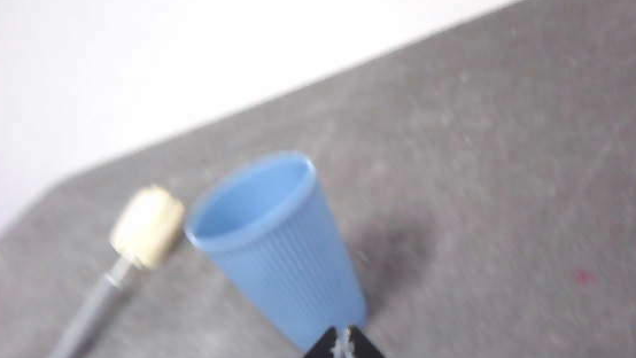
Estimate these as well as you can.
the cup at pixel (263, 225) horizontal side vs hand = Left.
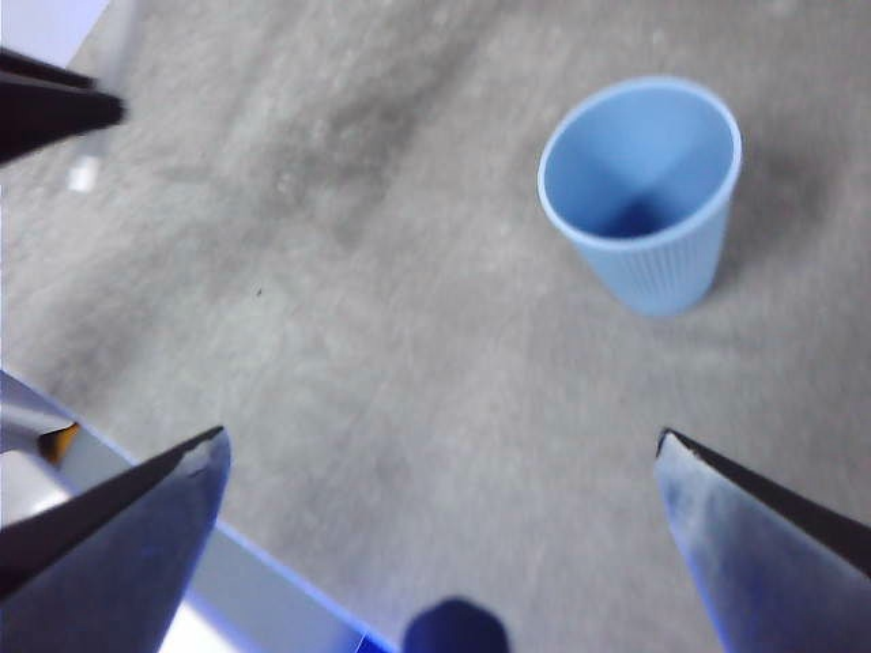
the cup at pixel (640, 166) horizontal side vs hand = Right.
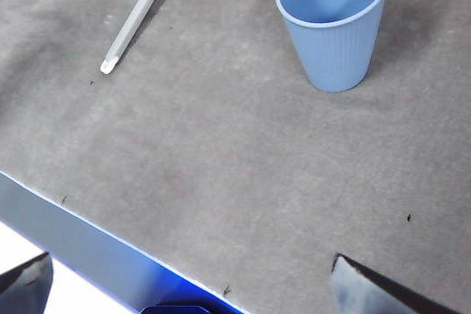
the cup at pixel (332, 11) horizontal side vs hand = Right.
